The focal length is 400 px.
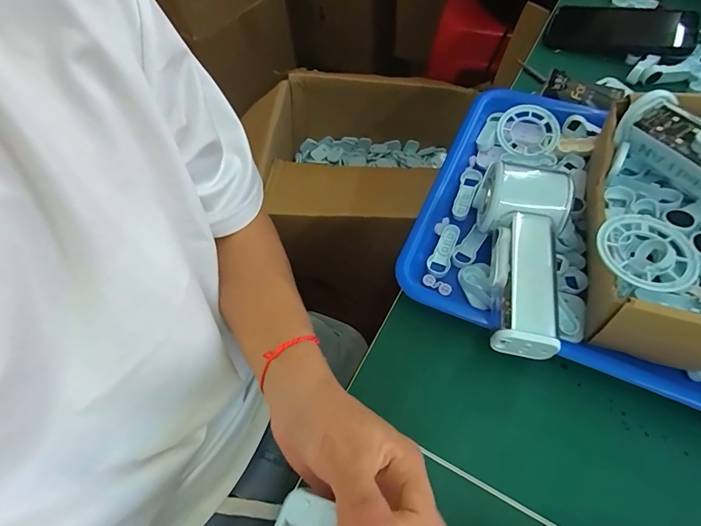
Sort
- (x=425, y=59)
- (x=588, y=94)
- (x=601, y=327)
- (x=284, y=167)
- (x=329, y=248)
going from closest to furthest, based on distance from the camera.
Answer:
(x=601, y=327), (x=588, y=94), (x=329, y=248), (x=284, y=167), (x=425, y=59)

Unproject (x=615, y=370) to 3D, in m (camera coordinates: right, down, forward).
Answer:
(0.175, 0.071, 0.264)

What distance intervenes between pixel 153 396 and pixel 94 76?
17.4cm

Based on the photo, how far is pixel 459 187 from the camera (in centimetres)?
37.4

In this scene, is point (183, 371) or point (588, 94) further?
point (588, 94)

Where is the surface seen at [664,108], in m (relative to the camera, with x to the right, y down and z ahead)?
(0.217, -0.107, 0.276)

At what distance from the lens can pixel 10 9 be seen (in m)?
0.156

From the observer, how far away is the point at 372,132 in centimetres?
85.9

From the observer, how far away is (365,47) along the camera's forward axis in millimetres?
1429

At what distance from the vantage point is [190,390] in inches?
10.35

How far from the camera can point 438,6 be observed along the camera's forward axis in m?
1.106

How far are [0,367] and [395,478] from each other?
19.1cm

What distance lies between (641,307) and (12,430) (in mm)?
331

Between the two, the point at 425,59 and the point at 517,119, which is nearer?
the point at 517,119

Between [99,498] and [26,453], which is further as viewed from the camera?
[99,498]

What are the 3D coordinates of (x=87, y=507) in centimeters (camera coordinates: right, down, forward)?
(-14.1, 13.1, 21.4)

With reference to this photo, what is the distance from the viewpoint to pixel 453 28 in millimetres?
877

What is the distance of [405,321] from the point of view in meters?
0.314

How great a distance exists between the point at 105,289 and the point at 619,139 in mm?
355

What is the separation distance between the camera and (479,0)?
93.4 centimetres

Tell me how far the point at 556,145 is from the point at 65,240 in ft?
1.294

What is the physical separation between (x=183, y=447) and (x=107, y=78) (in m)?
0.235

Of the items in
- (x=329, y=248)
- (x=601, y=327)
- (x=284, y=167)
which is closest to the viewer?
(x=601, y=327)
